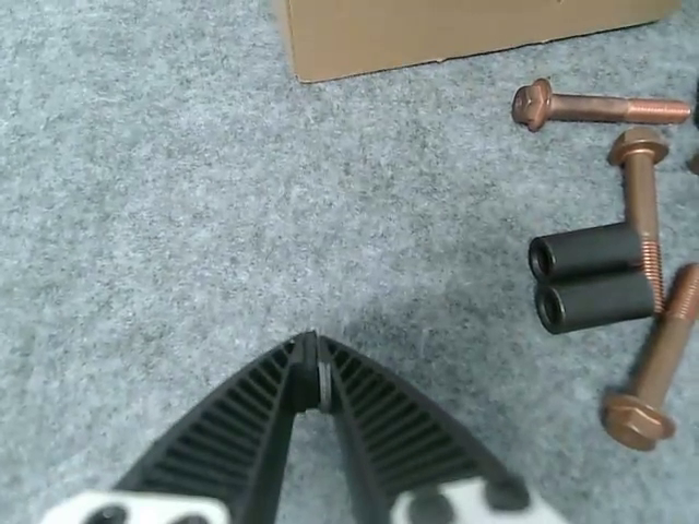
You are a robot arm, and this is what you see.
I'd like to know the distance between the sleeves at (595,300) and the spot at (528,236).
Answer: ~0.038 meters
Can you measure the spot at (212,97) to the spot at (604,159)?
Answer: 0.171 meters or so.
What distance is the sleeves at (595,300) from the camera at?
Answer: Its depth is about 0.166 meters.
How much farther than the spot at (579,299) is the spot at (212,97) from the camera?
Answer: Something like 0.053 meters.
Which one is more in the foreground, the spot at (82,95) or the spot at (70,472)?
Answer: The spot at (70,472) is the nearer one.
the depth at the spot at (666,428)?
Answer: The camera is 0.151 meters from the spot at (666,428).
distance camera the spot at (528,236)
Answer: Estimated at 0.193 meters.
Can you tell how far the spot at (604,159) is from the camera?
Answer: That's 0.208 meters.
